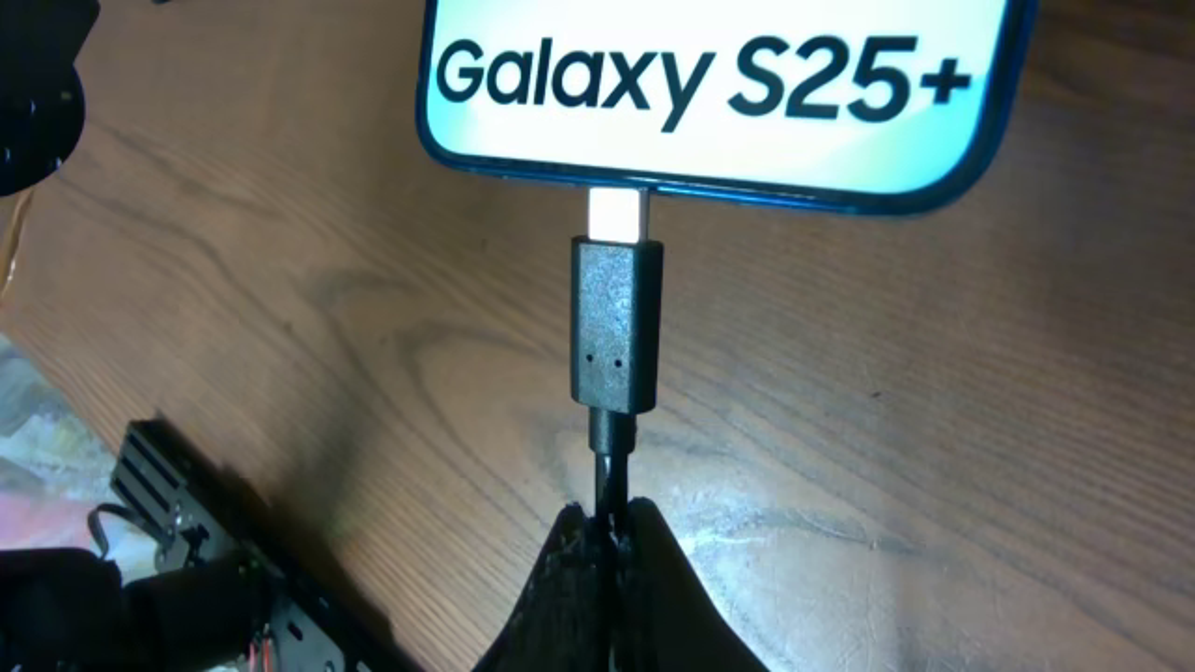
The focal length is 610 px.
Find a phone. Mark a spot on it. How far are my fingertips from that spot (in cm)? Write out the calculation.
Where the fingertips would meet: at (590, 556), depth ≈ 9.5 cm
Phone: at (803, 103), depth ≈ 6.7 cm
Ahead = object depth − fingertip depth = 6.7 − 9.5 = -2.8 cm
Right of the fingertips ≈ 2.4 cm
Down from the fingertips ≈ -6.0 cm
Distance = √(ahead² + right² + down²) = √((-2.8)² + 2.4² + (-6.0)²) = 7.0 cm
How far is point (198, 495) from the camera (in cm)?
43.3
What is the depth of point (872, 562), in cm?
24.4
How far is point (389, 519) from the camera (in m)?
0.37
